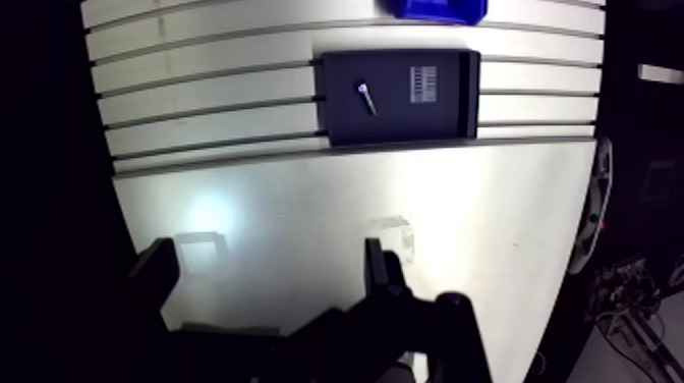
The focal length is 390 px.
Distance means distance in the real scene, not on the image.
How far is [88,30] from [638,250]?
2831 millimetres

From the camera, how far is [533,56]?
1.647 feet

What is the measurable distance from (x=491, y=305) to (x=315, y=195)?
41.7cm

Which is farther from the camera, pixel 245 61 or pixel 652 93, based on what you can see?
pixel 652 93

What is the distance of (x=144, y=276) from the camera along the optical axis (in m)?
0.137

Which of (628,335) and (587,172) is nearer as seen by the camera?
(587,172)

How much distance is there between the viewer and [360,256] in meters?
0.620

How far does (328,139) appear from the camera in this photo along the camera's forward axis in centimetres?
52.1

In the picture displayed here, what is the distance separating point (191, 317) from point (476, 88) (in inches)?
23.98

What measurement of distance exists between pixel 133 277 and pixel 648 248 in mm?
2846

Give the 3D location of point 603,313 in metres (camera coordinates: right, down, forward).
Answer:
(1.657, 0.695, 1.955)

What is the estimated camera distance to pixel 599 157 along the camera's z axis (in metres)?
0.575

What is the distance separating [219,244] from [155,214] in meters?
0.114

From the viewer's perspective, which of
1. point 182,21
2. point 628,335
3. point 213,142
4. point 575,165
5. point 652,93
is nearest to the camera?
point 182,21

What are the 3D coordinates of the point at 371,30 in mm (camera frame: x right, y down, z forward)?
(43, -226, 477)

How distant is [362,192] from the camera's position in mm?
570

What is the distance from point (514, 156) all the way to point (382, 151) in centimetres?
21.4

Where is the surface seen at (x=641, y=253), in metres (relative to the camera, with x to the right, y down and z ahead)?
(2.003, 0.336, 1.981)

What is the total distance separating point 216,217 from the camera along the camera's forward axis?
57.0 cm

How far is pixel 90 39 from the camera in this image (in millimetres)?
439

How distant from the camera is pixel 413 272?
25.44 inches

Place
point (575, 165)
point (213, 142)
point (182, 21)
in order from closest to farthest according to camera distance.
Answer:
point (182, 21), point (213, 142), point (575, 165)

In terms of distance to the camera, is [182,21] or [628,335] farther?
[628,335]
